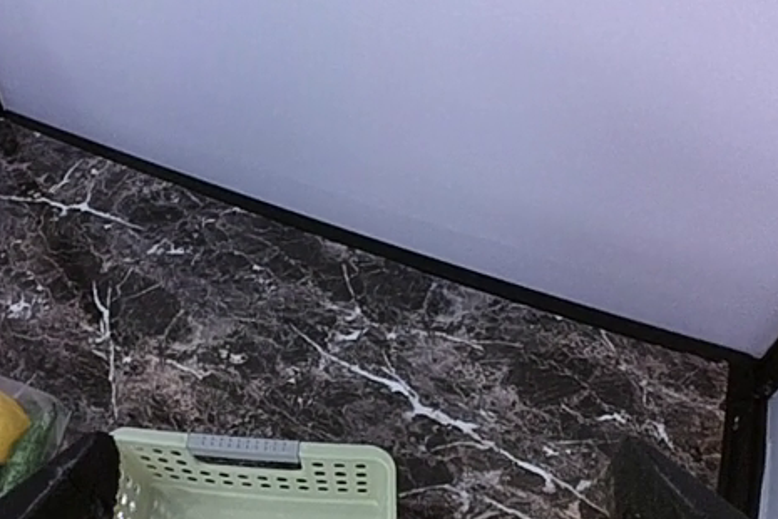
fingertip line-up move for the green basket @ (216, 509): left: 4.6 inches, down: 12.3 inches
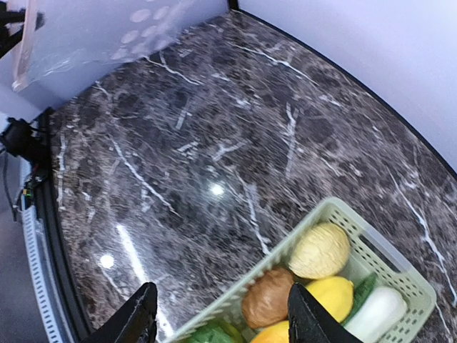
fingertip line-up move for the brown potato: right: 2.0 inches, down: 6.7 inches
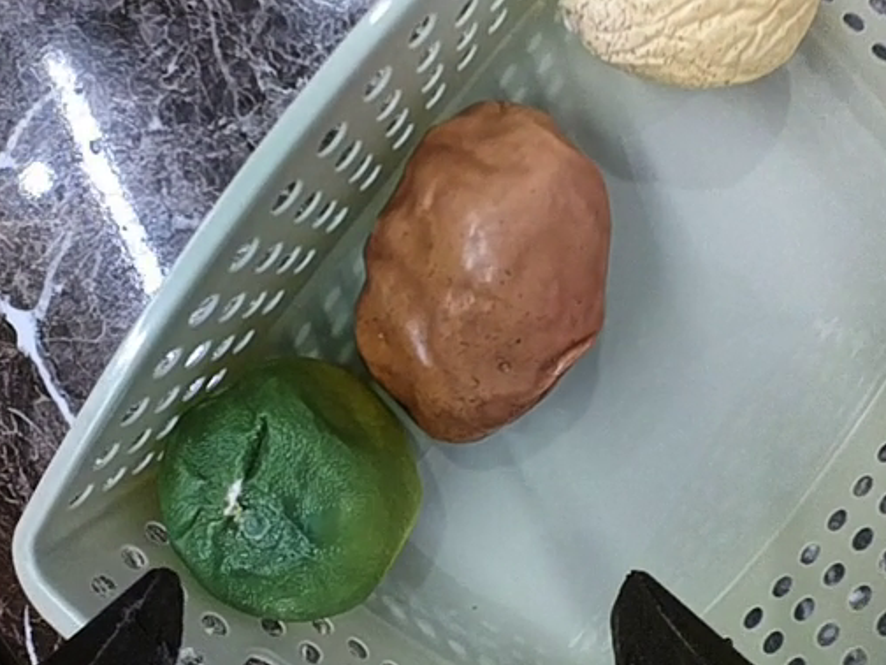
fingertip line-up move for the brown potato: right: 0.7 inches, up: 1.2 inches
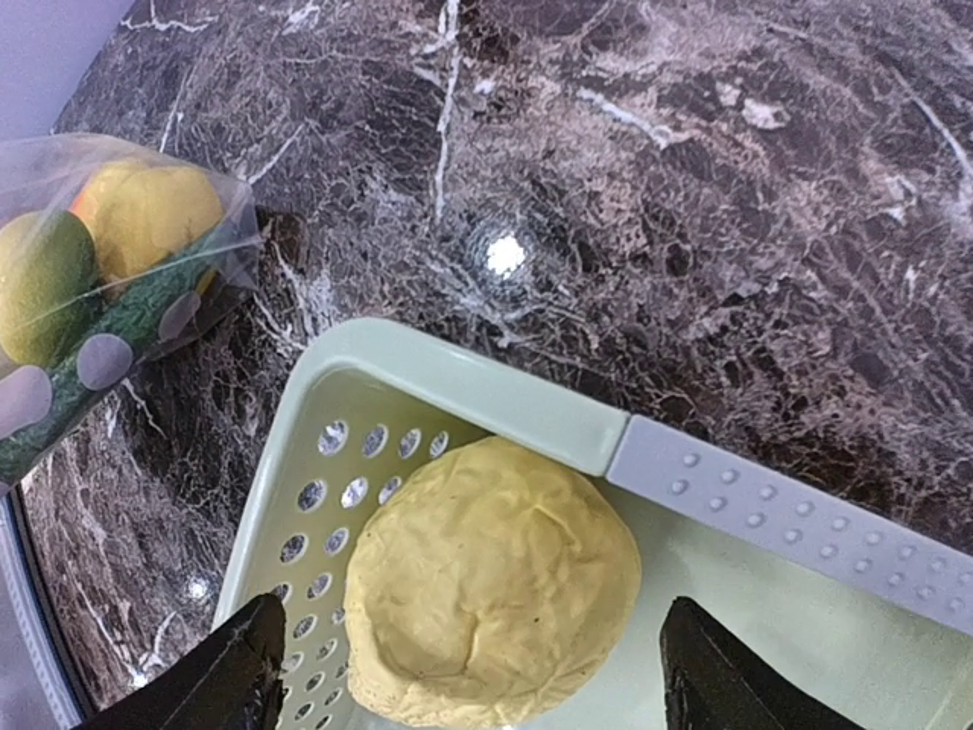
fingertip line-up move for the bag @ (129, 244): left: 5.9 inches, up: 2.1 inches
